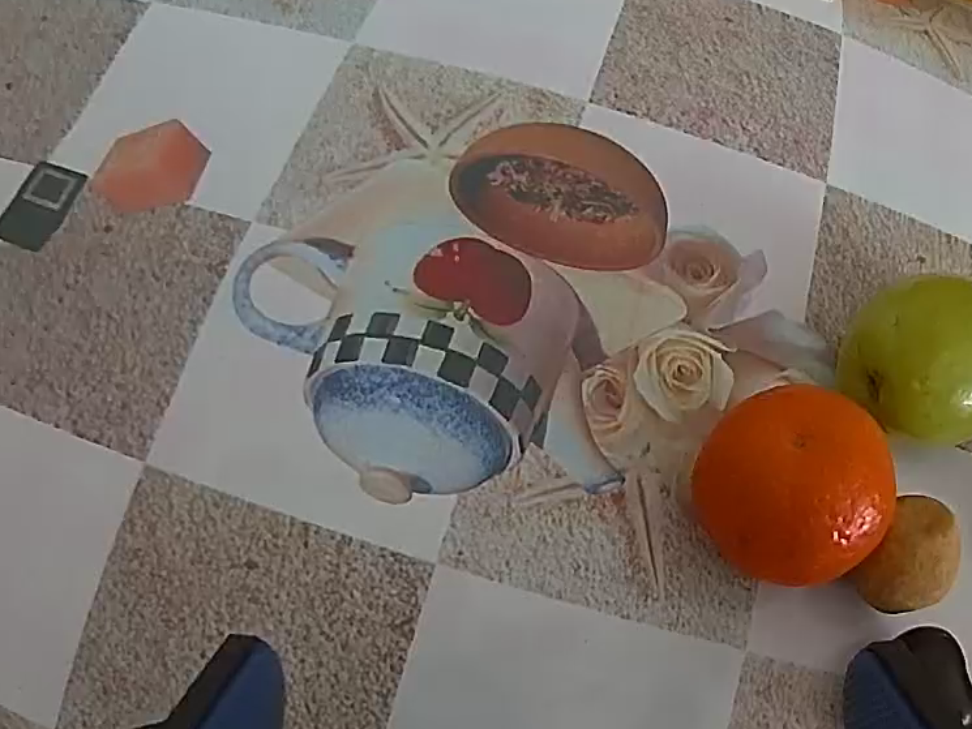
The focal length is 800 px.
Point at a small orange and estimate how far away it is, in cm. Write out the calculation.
Location: (792, 483)
Edges: (716, 548), (874, 422)
Apparent size = sqrt((874 - 716)^2 + (548 - 422)^2) = 202 px
True size ≈ 3.9 cm
Depth = focal length * true size / apparent size = 800 * 3.9 / 202 = 15.4 cm
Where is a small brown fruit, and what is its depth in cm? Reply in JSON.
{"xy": [908, 571], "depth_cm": 15.0}
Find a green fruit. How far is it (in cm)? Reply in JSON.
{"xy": [930, 354], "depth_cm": 15.2}
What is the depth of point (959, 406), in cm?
15.5
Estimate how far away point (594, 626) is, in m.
0.158
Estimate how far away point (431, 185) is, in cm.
18.5
